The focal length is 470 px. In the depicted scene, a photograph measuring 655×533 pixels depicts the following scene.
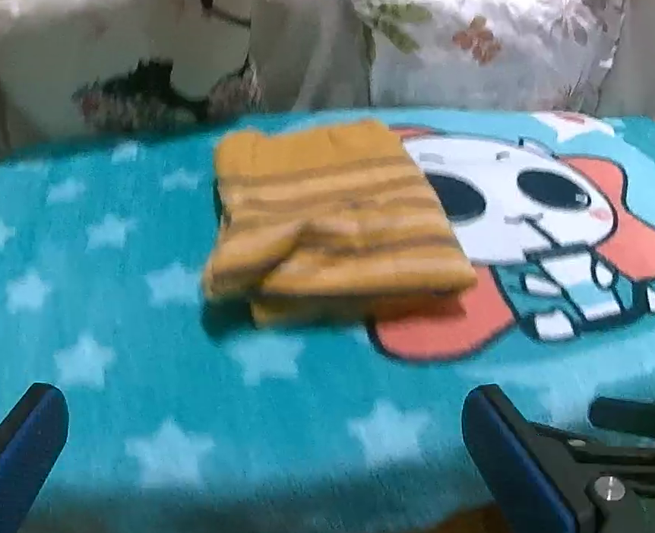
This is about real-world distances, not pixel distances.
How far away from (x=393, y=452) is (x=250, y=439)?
101 millimetres

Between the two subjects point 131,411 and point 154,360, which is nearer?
point 131,411

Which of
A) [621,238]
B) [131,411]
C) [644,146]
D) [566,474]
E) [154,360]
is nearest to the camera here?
[566,474]

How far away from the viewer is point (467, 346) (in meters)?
0.377

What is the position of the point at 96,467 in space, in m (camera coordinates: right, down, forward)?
(-0.160, 0.146, 0.281)

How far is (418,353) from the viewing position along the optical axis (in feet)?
1.209

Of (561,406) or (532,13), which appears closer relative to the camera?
(561,406)

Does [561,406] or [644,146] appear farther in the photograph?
[644,146]

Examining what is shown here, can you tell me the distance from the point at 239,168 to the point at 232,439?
26.7 cm

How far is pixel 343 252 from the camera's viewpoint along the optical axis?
0.375m

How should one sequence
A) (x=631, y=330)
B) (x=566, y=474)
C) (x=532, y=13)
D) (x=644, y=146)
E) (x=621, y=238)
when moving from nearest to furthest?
1. (x=566, y=474)
2. (x=631, y=330)
3. (x=621, y=238)
4. (x=532, y=13)
5. (x=644, y=146)

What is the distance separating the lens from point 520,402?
0.338 m

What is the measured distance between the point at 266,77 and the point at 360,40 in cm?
15.5

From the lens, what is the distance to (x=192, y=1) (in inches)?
18.22

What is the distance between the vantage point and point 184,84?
55.3cm

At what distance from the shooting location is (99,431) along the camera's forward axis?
300mm

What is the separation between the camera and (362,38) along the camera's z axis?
2.092 ft

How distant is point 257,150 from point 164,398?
279 millimetres

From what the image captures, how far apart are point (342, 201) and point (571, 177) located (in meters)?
0.378

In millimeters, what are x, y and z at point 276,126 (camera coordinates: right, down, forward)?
(-69, -196, 633)

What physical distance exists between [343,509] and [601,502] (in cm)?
29.8

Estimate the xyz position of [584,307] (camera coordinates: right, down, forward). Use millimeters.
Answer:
(256, 42, 412)

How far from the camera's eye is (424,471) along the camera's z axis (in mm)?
318
